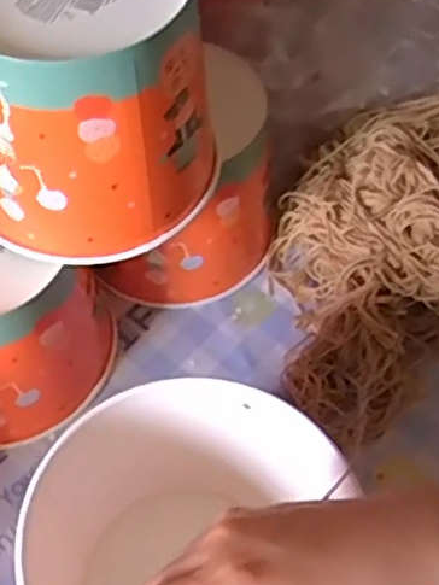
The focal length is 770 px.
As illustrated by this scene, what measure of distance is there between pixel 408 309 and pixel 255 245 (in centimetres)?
12.7

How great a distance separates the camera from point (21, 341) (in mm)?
456

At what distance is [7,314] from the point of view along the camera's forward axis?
17.24 inches

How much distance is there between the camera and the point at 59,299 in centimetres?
45.9

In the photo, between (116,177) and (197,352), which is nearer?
(116,177)

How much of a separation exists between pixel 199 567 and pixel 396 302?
321mm

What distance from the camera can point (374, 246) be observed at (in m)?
0.566

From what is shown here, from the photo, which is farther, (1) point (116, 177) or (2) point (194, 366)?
(2) point (194, 366)

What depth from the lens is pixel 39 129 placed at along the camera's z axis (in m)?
0.372

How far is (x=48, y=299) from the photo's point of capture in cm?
45.2

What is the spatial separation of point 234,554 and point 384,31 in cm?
51.9

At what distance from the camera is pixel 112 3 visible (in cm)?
37.9

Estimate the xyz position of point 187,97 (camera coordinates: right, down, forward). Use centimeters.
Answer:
(-1.7, -10.2, 39.9)

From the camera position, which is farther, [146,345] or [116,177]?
[146,345]

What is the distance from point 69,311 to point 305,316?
19.5 cm

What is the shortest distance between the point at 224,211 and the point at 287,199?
3.49 inches

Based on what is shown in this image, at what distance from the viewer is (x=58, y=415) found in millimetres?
523

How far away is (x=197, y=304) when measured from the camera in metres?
0.591

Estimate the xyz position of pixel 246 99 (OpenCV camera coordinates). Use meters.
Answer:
(0.018, -0.132, 0.525)

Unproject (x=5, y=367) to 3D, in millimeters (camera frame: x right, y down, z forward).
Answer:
(-130, 45, 462)

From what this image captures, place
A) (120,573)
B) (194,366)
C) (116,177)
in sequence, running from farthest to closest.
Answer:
(194,366)
(120,573)
(116,177)

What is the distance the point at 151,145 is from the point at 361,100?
0.281 m

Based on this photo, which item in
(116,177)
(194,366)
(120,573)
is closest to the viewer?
(116,177)
